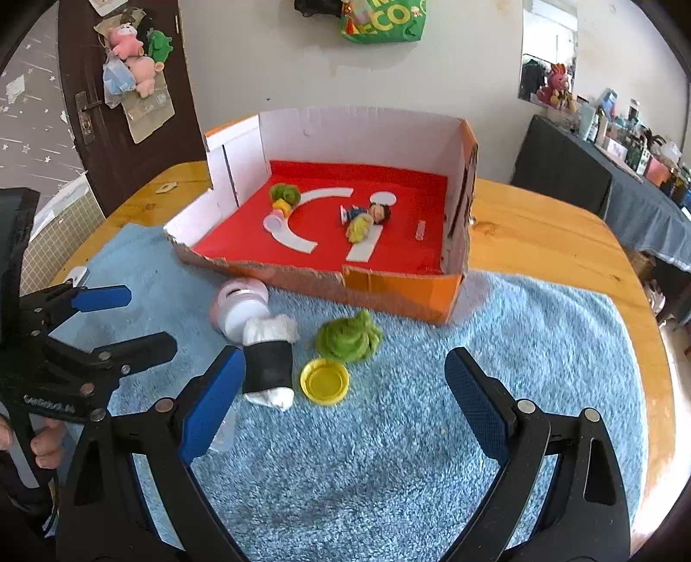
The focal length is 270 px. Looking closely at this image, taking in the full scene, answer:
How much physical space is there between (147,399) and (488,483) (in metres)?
0.248

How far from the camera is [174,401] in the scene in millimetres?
67

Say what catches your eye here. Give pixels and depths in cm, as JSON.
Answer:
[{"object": "black-and-white roll", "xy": [268, 359], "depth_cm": 15.9}, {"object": "box", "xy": [401, 289], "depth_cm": 16.3}, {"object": "mat", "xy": [432, 453], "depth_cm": 12.6}, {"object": "green tuft", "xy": [350, 335], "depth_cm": 15.2}, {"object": "yellow cap", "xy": [324, 381], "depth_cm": 16.3}, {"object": "pink toy", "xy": [237, 304], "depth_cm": 17.1}]

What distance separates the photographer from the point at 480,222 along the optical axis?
0.291 metres

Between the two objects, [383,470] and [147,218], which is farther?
[147,218]

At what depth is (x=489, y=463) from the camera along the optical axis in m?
0.114

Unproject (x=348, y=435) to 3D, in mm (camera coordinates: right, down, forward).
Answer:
(3, 96, 141)

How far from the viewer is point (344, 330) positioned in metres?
0.153

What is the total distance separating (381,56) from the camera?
0.871 metres

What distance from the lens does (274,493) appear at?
0.114m

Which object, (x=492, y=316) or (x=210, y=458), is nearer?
(x=210, y=458)

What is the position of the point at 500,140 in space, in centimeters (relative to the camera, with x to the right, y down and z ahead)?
(74.7, -64.3, 99.1)

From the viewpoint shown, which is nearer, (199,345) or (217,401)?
(217,401)

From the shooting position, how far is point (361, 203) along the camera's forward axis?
0.314 metres

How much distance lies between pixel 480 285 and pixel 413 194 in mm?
159

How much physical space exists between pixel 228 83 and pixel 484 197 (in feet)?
4.807

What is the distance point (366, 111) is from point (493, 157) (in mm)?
1123

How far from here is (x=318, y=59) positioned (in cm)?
93.3
